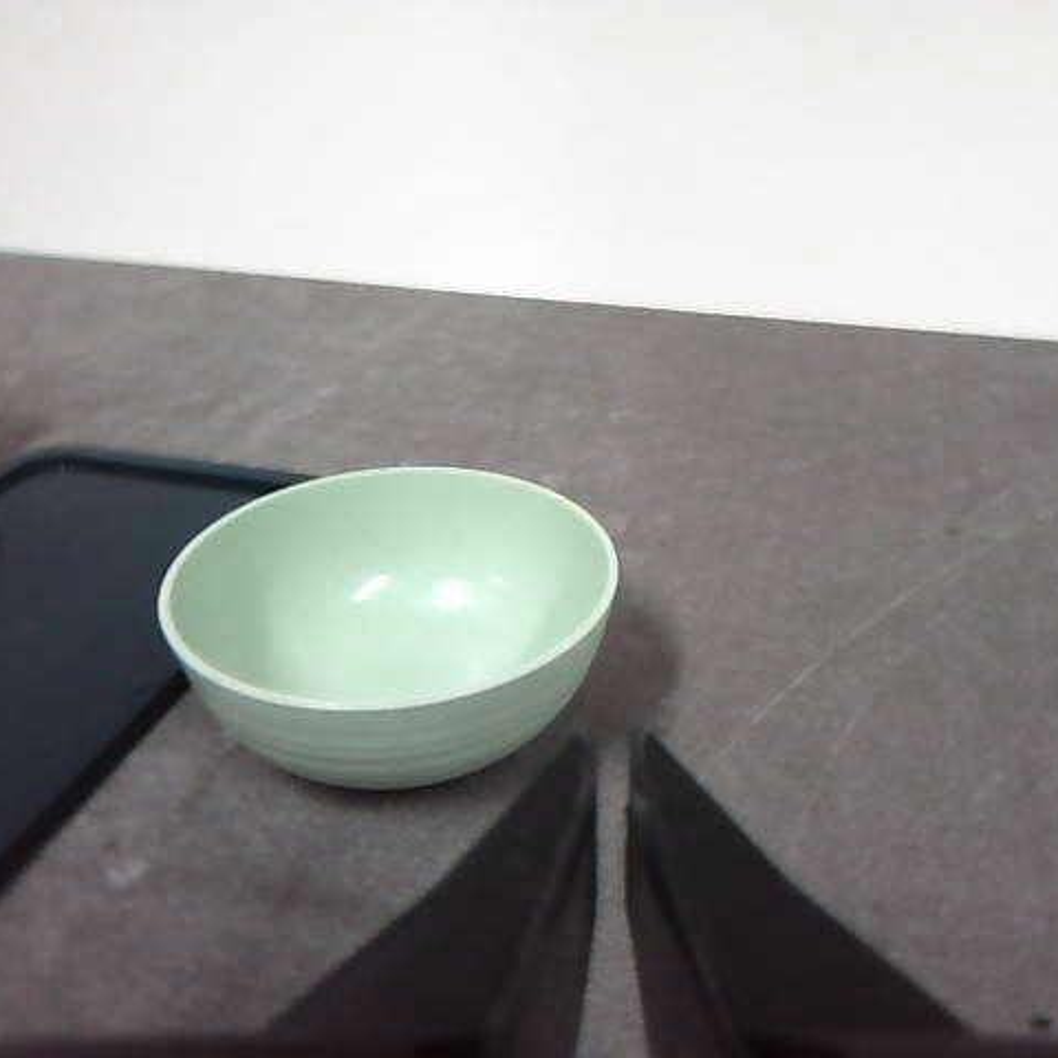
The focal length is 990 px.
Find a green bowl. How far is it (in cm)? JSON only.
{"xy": [389, 622], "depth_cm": 37.3}
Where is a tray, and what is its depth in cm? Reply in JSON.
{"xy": [9, 662], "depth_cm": 34.5}
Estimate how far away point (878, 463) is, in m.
0.511
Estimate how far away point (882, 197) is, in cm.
65.7
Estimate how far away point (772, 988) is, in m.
0.072
